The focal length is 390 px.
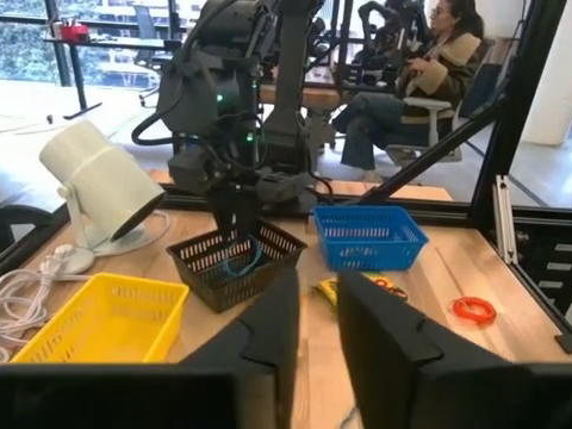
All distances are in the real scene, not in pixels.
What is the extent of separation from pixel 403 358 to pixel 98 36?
4634 millimetres

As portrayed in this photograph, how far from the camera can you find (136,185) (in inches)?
21.23

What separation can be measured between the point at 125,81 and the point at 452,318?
446.6 cm

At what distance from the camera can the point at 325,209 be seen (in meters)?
0.630

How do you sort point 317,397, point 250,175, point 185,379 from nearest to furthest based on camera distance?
point 185,379 < point 317,397 < point 250,175

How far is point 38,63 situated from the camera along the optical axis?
4.101m

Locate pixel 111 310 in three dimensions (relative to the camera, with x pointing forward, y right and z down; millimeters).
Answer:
(446, -203, 112)

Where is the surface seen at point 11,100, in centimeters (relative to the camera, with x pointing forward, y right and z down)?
(405.9, -291.2, -120.5)

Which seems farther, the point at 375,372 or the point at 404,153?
the point at 404,153

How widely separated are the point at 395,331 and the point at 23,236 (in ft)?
2.161

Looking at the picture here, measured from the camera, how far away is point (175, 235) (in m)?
0.632

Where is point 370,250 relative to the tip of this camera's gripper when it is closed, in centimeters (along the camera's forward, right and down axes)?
(43.7, 10.9, 3.2)

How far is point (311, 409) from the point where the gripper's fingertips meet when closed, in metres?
0.306

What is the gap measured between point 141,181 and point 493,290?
20.71 inches

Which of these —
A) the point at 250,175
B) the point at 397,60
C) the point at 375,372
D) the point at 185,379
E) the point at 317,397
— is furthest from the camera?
the point at 397,60

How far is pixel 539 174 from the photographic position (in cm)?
318.4

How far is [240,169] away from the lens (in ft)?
1.443

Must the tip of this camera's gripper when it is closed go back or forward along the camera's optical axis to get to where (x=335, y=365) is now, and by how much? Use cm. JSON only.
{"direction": "forward", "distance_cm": 30.4}

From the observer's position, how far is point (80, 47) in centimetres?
392.2

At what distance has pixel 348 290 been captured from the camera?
91 mm

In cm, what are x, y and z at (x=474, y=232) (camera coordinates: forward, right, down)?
(69.4, 34.1, 3.4)

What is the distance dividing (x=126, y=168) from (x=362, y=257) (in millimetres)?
356

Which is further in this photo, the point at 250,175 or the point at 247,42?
the point at 250,175

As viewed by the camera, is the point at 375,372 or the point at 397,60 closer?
the point at 375,372

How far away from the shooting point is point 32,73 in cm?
415.6

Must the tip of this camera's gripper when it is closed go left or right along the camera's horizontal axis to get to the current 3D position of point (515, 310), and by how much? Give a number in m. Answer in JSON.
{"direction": "right", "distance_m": 0.295}

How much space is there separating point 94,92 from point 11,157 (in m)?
1.559
